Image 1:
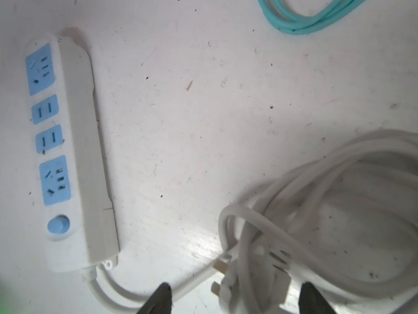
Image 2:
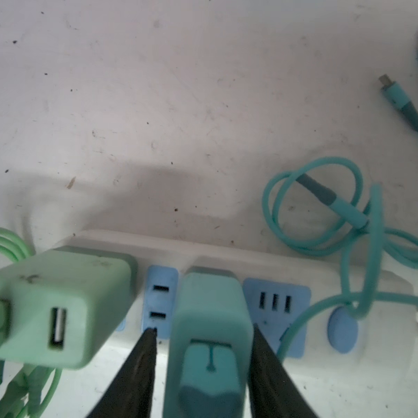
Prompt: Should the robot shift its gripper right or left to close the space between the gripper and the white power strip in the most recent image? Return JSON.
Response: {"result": "right"}

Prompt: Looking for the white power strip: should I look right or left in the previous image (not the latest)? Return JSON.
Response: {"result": "left"}

